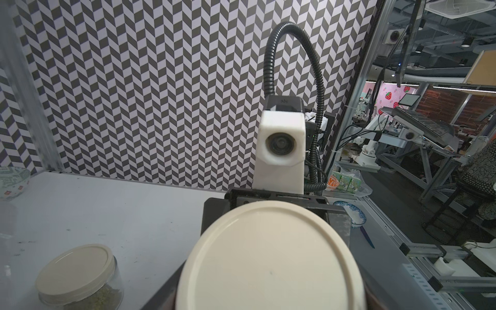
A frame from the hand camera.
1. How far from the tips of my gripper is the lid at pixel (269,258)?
Estimated at 1.0 in.
